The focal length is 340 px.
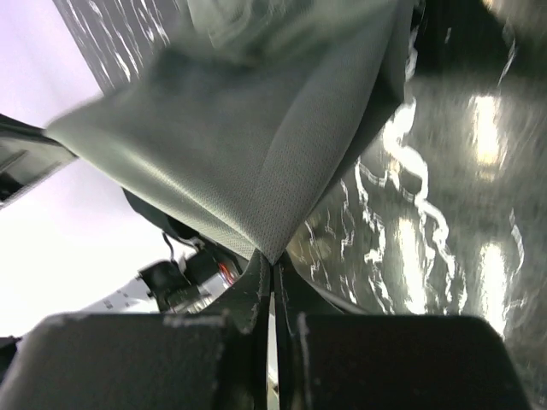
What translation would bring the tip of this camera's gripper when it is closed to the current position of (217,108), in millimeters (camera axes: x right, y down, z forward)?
(-32, -77, 42)

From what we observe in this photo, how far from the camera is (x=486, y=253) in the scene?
7.70 inches

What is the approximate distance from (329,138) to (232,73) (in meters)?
0.106

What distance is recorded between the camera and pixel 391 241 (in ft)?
0.835

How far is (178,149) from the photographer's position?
17.7cm

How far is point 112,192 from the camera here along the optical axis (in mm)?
814

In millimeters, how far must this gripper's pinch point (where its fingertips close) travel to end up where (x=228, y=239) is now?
21

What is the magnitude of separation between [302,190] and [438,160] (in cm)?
9.9

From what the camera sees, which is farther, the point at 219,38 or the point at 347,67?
the point at 219,38

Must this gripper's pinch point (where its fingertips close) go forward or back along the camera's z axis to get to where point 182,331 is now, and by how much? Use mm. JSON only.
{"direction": "back", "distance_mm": 111}

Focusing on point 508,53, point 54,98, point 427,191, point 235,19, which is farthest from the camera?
point 54,98

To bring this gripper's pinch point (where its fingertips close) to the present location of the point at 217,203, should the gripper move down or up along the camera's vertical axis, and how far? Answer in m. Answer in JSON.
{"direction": "up", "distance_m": 0.022}

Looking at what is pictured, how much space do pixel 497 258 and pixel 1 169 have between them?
0.365 metres

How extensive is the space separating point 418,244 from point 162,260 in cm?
51.6

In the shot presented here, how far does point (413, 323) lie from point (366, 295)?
0.310 m

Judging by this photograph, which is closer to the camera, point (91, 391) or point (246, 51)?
point (91, 391)

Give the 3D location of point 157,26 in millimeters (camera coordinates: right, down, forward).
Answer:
(-130, -199, 362)

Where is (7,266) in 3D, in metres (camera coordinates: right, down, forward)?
(-0.590, 0.128, 0.723)

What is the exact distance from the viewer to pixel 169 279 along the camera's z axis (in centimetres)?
60.4

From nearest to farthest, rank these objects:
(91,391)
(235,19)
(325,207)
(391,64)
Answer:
(91,391), (391,64), (235,19), (325,207)

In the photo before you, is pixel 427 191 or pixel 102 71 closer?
pixel 427 191

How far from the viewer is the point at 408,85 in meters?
0.178

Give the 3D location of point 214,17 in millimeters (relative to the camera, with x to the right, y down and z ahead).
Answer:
(-45, -139, 241)

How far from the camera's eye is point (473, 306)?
0.225 m

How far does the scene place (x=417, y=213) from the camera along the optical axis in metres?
0.220

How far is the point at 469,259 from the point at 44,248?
85.5 centimetres

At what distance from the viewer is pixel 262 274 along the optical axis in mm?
109
